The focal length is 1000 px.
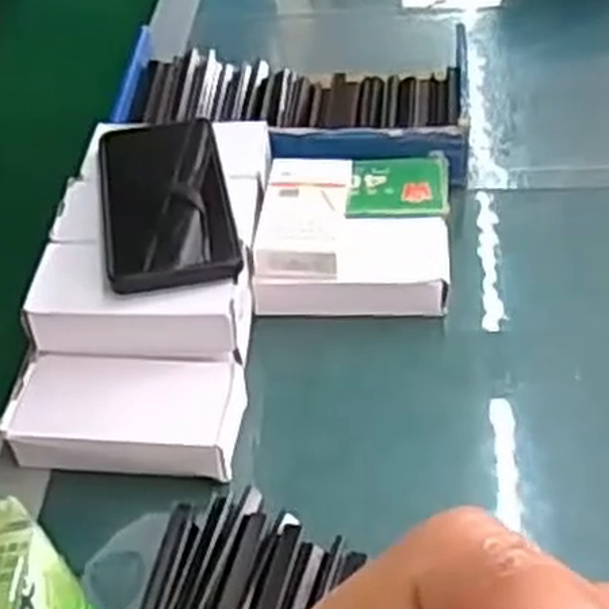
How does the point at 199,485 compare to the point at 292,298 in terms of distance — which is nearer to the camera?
the point at 199,485

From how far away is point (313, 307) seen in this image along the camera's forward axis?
0.638m

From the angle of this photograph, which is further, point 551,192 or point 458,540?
point 551,192

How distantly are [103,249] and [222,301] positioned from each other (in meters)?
0.091

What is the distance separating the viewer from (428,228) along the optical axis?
655 millimetres

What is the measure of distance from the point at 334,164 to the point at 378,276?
0.329 feet

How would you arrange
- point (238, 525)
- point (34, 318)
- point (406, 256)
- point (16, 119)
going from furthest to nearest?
point (16, 119)
point (406, 256)
point (34, 318)
point (238, 525)

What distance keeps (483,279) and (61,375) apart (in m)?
0.288

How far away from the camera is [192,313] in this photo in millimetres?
565

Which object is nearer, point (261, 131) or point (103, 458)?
point (103, 458)

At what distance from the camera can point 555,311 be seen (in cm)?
65.4

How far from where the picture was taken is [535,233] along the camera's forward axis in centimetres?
69.7

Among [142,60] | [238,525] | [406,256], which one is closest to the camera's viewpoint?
[238,525]

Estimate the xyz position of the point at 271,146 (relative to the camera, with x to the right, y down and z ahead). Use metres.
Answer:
(-0.024, -0.113, 0.716)

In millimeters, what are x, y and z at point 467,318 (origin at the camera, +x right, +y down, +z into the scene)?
(107, 9, 657)

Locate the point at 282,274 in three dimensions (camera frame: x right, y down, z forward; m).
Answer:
(-0.014, -0.019, 0.628)

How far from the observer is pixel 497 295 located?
0.666 meters

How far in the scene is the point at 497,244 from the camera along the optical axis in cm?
69.5

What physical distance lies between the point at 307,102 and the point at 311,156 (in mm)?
95

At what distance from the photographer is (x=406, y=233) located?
64.8 cm

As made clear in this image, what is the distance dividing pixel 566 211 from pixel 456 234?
0.080 meters

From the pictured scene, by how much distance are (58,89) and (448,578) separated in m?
0.971

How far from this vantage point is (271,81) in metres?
0.805
